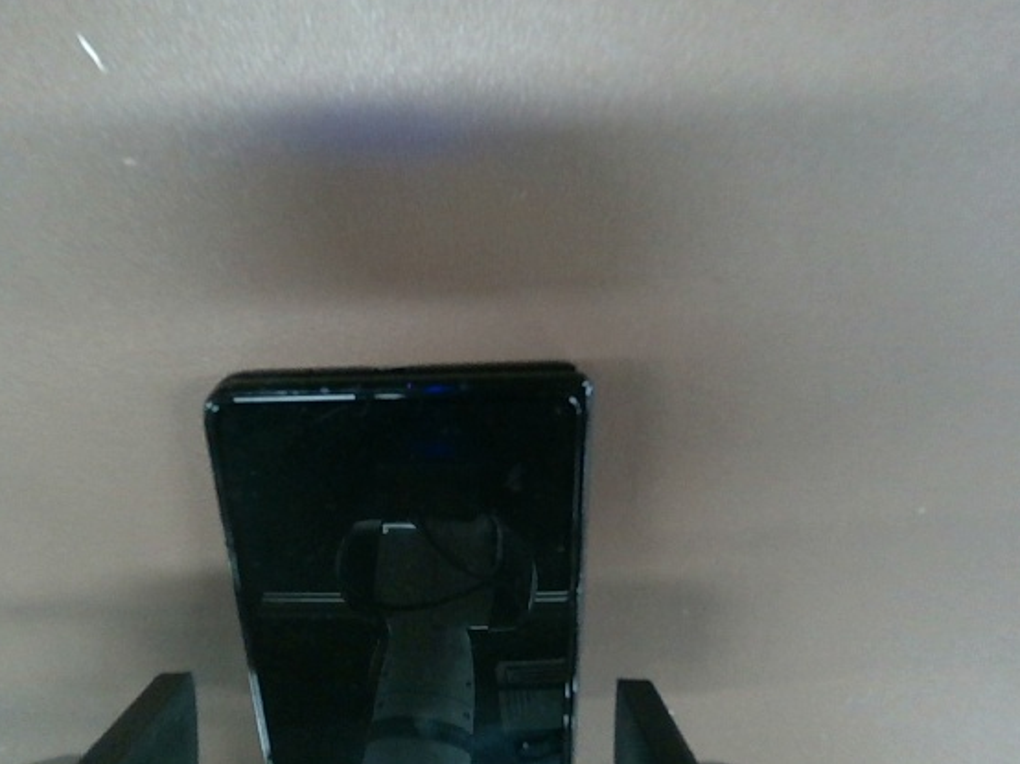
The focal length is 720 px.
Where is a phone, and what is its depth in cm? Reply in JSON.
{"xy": [400, 501], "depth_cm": 13.9}
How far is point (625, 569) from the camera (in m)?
0.158
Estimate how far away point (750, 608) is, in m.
0.163
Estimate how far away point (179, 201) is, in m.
0.125
